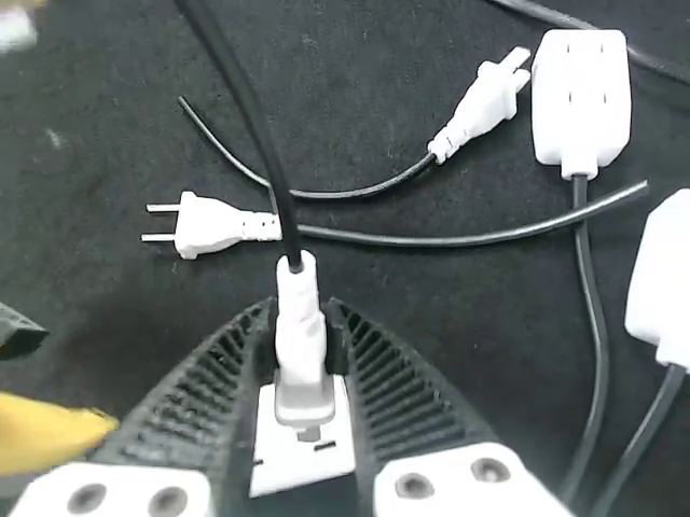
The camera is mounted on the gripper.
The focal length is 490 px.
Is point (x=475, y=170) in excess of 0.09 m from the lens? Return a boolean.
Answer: True
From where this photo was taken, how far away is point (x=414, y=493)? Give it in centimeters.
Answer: ~7.7 cm
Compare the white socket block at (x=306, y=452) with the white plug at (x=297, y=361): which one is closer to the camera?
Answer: The white plug
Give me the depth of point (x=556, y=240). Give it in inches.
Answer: ~6.9 in
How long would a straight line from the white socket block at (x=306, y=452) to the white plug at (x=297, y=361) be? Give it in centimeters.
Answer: ~4.7 cm
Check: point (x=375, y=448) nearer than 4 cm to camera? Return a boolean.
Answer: False
